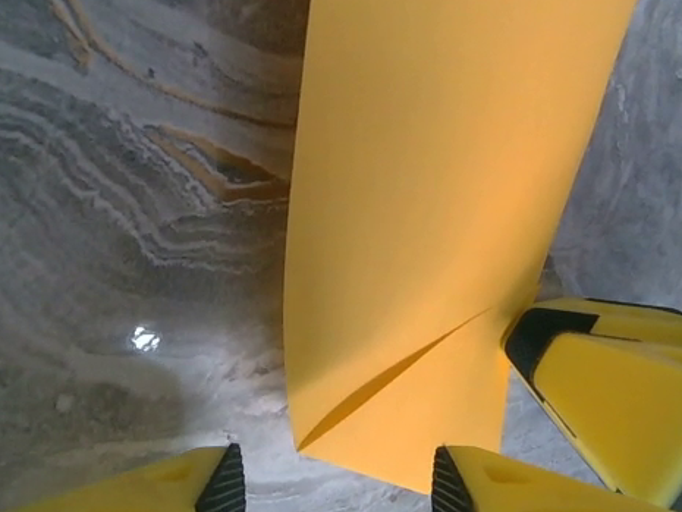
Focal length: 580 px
Prompt: Which is further off, the spot at pixel x=280, y=163 or the spot at pixel x=35, y=232? Format: JSON
Response: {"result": "spot at pixel x=280, y=163"}

Prompt: What's the camera's distance to the spot at pixel x=38, y=496 in meters? A rough figure will do. Format: JSON
Response: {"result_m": 0.08}

Prompt: Depth of the spot at pixel x=484, y=156 from the viewer in meters? A rough figure will do. Format: JSON
Response: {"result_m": 0.12}

Prompt: So how far is the spot at pixel x=119, y=417 from the spot at pixel x=514, y=121 in meters? A rough figure will do. Format: JSON
Response: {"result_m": 0.09}

Prompt: Now determine: the spot at pixel x=119, y=417 or the spot at pixel x=273, y=445, which is farther from the camera? Format: JSON
Response: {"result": "spot at pixel x=273, y=445"}

Prompt: How far from the camera would you say the spot at pixel x=514, y=121 is in meters? A rough figure will do. Format: JSON
Response: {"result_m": 0.12}

Prompt: Determine the distance from the spot at pixel x=38, y=496 to the spot at pixel x=280, y=163. [meters] A rough figure will do. Format: JSON
Response: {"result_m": 0.06}

